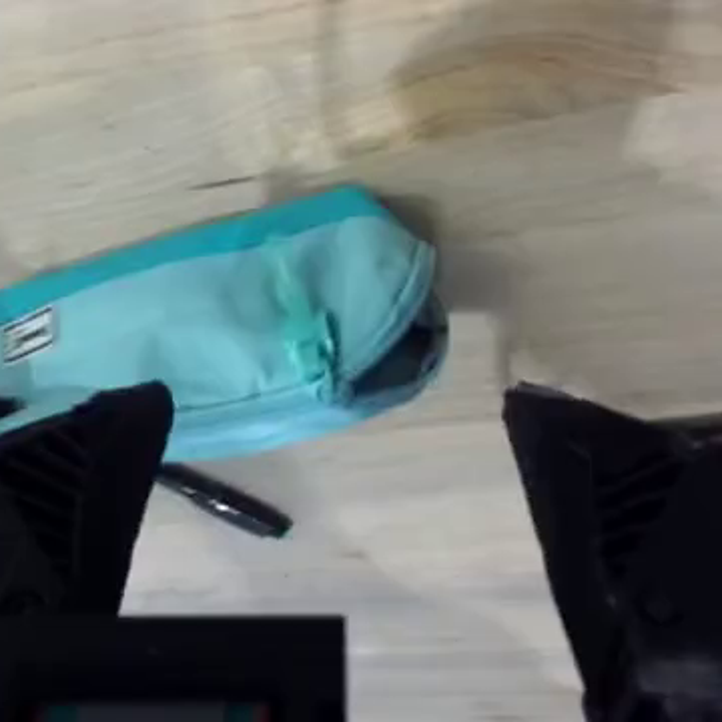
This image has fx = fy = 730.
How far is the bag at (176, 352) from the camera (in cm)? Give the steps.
Real span ≈ 18.7 cm
Endpoints: (13, 398), (433, 282)
Span in pixels = √((433 − 13)² + (398 − 282)²) = 436 px
Distance from the camera = focal length × real span ÷ span in pixels = 730 × 18.7 ÷ 436 = 31.3 cm
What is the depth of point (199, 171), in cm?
33.2
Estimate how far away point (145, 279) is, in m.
0.317
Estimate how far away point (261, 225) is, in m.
0.315
